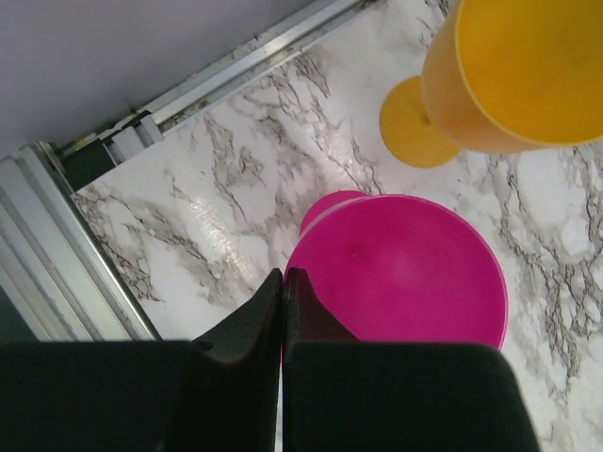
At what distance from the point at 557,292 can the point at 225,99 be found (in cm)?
32.5

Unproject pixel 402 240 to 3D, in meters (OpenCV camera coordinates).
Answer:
(0.044, 0.004, 0.168)

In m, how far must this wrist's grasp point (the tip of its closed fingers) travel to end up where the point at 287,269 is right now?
0.011

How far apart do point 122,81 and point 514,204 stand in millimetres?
330

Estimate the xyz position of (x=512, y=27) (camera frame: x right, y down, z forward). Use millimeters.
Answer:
(104, -102, 183)

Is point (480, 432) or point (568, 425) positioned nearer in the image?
point (480, 432)

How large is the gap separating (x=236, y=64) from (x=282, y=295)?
10.64 inches

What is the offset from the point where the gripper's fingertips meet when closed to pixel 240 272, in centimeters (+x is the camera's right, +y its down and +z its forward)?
(-4.7, 1.7, 16.4)

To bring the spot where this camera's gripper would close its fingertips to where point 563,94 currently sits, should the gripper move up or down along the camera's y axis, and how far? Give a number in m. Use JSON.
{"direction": "up", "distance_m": 0.084}

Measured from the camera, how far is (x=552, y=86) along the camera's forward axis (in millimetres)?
183

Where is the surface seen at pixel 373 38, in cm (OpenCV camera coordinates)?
(5.5, -15.5, 29.4)

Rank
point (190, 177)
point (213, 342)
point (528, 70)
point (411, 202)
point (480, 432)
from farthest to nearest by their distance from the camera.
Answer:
point (190, 177) > point (528, 70) > point (411, 202) > point (213, 342) > point (480, 432)

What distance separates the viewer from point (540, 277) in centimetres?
31.3

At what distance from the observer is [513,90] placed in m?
0.198

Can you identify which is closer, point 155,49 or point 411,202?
point 411,202

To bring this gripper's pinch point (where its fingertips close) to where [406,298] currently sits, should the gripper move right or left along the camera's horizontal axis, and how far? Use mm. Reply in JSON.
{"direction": "right", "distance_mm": 54}

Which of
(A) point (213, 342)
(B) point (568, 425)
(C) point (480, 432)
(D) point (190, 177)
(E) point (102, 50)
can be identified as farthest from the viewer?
(B) point (568, 425)

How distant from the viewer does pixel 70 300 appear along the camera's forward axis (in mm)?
316

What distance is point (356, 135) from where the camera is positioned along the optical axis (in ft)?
0.990

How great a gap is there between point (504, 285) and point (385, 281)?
0.175 ft

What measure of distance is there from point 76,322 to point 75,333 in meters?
0.010

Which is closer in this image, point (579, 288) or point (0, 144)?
point (0, 144)

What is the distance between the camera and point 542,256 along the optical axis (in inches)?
12.27

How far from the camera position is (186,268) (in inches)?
12.32

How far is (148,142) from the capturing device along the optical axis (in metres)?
0.322

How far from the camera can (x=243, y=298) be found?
31.5cm

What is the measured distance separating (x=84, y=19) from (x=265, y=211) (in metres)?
0.171
